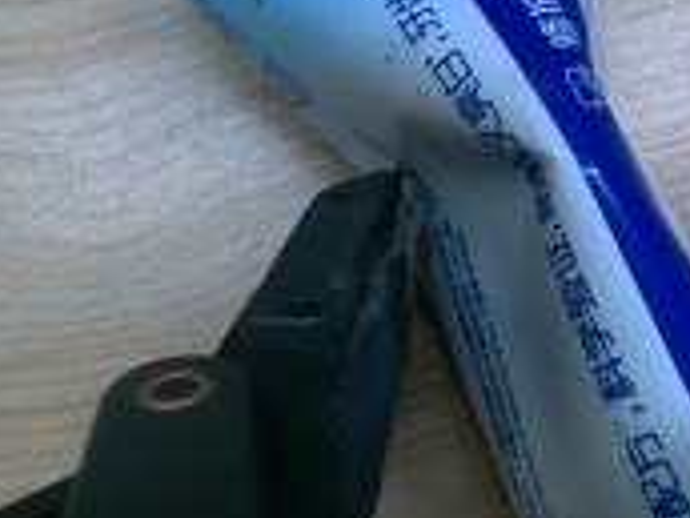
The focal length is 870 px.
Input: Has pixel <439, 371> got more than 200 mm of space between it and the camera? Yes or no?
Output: no
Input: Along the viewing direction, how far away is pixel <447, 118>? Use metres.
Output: 0.077 m
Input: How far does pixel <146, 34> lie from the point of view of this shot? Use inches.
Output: 4.9 in
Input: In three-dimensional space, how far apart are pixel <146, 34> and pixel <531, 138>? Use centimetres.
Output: 7.0 cm
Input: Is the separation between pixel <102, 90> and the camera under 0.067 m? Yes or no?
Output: no
